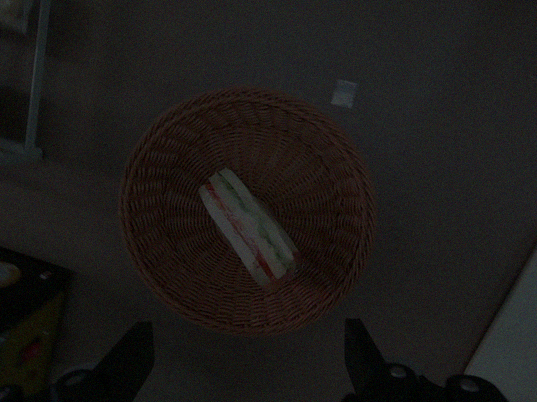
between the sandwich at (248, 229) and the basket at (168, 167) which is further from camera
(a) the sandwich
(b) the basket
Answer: b
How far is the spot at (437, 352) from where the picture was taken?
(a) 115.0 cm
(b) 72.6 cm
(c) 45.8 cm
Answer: c
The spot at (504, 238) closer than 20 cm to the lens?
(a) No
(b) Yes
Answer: a
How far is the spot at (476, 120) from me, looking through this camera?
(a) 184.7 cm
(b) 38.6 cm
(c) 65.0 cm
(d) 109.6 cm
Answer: b
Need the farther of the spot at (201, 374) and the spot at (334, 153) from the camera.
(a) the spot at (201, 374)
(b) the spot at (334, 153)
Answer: a
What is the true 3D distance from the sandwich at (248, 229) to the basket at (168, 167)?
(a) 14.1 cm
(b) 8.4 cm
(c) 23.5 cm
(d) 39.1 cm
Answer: a
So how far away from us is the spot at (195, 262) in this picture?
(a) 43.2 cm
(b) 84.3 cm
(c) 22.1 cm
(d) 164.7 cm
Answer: a
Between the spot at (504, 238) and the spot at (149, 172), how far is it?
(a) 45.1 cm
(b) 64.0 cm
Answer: a
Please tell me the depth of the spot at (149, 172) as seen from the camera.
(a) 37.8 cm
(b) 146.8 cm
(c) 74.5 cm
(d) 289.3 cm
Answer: a
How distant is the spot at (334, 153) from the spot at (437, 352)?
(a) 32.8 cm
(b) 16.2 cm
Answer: a
